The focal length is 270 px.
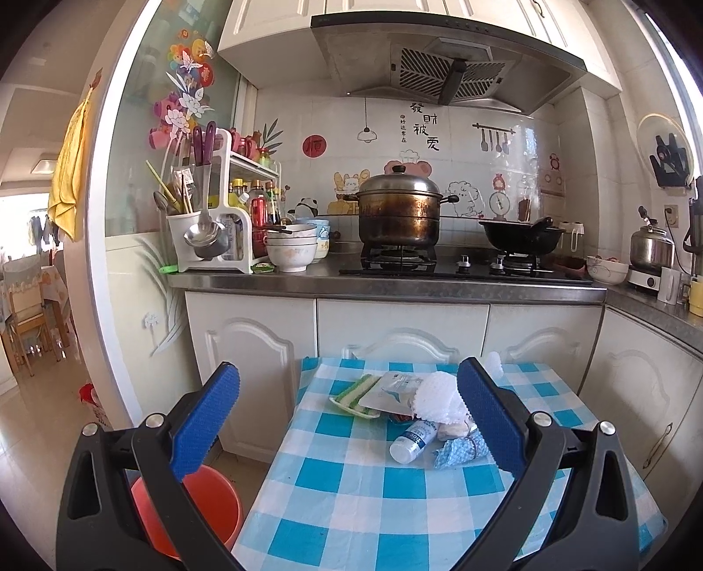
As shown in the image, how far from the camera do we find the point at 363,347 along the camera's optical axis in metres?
0.63

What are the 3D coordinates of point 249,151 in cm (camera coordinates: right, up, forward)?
(-29.7, 40.9, 70.4)

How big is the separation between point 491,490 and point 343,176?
3.644ft

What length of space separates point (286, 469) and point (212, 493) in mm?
222

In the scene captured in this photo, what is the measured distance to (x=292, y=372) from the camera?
67.7 centimetres

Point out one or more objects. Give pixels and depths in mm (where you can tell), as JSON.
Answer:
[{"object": "blue-checked table", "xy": [352, 496], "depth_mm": 263}, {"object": "blue wrapper", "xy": [459, 452], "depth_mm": 290}, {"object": "orange bucket", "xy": [206, 509]}, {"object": "utensil rack", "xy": [216, 213], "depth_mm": 600}, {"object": "white foam net", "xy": [433, 395]}, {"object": "steel pot", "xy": [397, 215], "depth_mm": 707}]

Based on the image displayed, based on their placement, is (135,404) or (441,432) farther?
(135,404)

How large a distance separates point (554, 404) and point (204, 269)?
2.975 feet

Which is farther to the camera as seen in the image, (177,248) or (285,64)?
(285,64)

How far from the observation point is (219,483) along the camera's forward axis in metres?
0.34

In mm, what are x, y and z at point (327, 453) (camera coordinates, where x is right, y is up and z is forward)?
(-28, -243, 338)

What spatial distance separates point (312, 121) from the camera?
1.01 metres

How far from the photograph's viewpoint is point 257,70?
0.82 m

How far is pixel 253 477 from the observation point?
79.6cm

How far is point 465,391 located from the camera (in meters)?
0.10

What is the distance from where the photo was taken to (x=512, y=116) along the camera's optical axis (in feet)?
2.87

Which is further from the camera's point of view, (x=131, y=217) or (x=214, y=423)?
(x=131, y=217)

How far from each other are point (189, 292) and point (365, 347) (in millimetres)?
512
